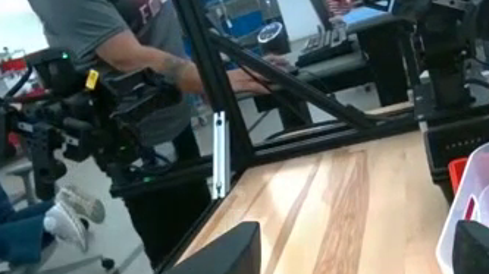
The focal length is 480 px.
> gripper to the black basket at x=453, y=141: go left or go right? Answer in a sentence.
The answer is right.
> Along the gripper's forward direction, how far do the fingertips have left to the black basket at x=453, y=141? Tell me briefly.
Approx. 39.2 cm.
